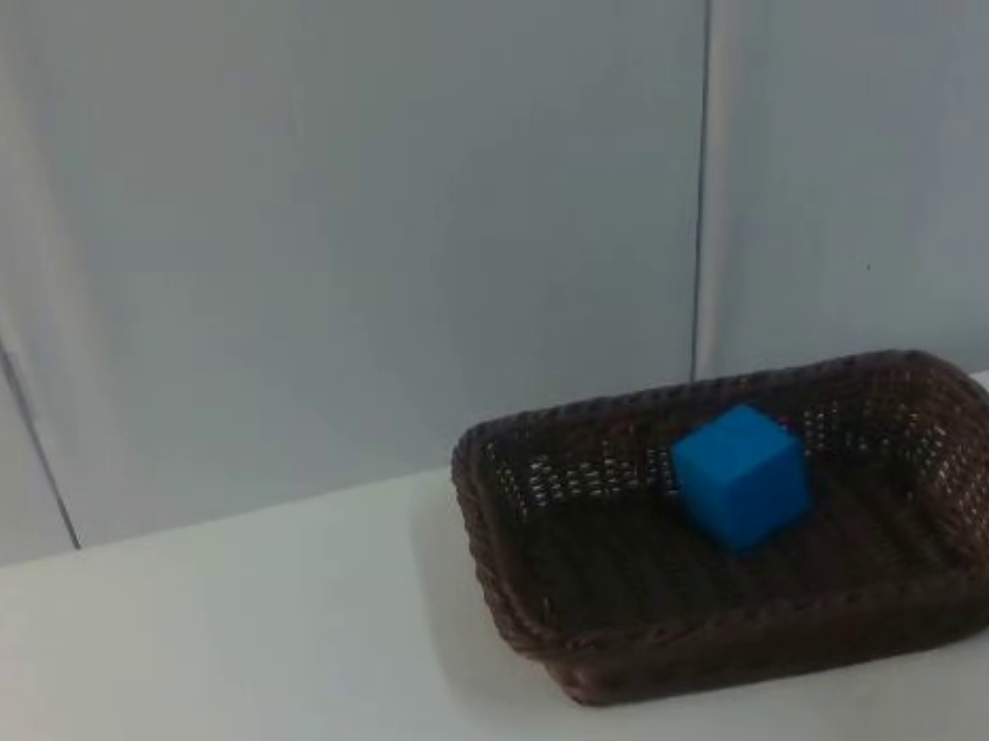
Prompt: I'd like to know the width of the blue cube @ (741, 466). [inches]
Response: About 2.7 in

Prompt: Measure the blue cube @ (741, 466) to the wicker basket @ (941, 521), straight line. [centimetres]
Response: About 12.2 cm

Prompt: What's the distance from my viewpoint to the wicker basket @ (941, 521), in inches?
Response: About 28.0 in

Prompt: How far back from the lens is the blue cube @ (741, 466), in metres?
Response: About 0.683 m

